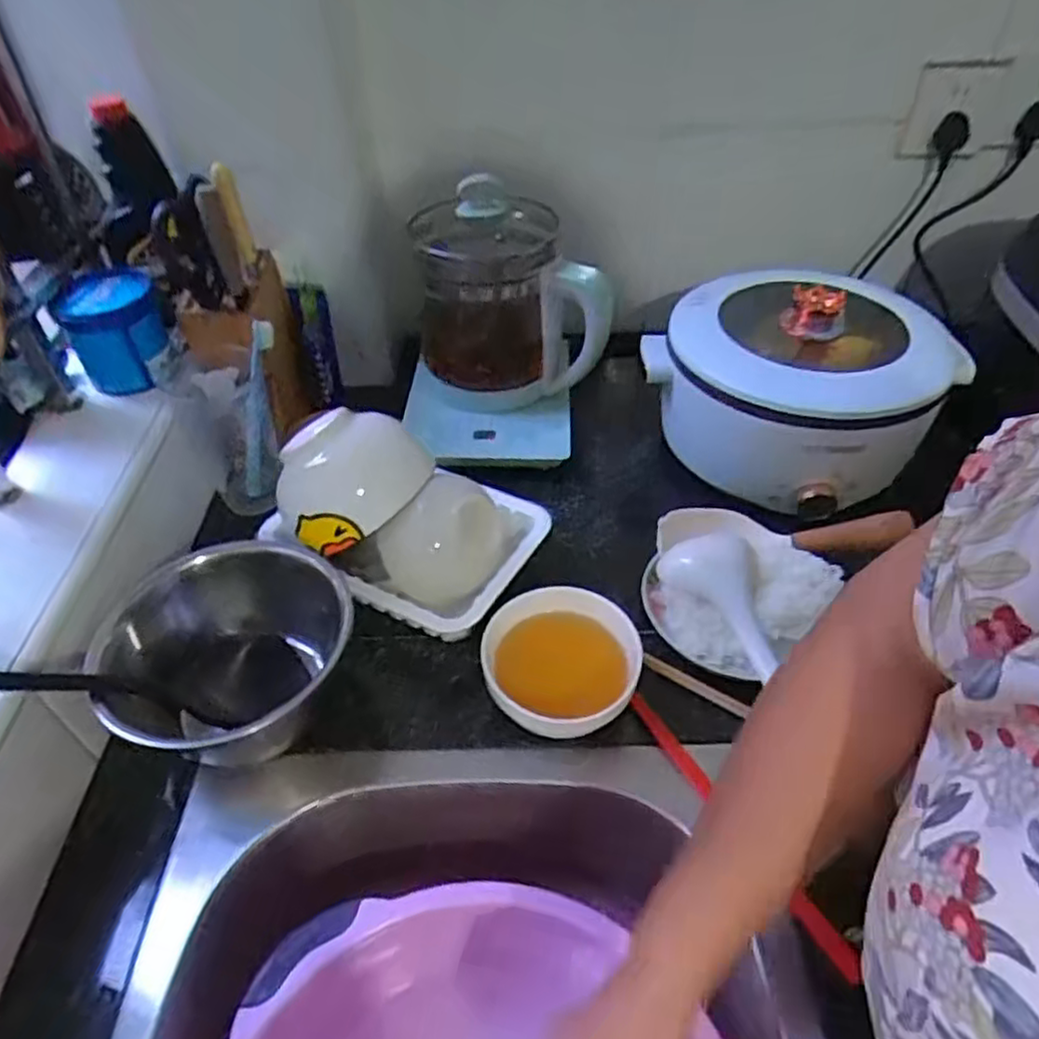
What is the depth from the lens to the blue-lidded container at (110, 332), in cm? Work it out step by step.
Opposite edges: (112, 269), (112, 396)
Real size across the line of sight ≈ 11.9 cm
Apparent size = 396 − 269 = 127 px
Focal length ≈ 710 px
Depth = focal length × real size / apparent size = 710 × 11.9 / 127 = 66.5 cm
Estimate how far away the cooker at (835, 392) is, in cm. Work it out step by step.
Opposite edges: (642, 368), (976, 368)
Real size across the line of sight ≈ 32.5 cm
Apparent size = 976 − 642 = 334 px
Depth = focal length × real size / apparent size = 710 × 32.5 / 334 = 69.1 cm
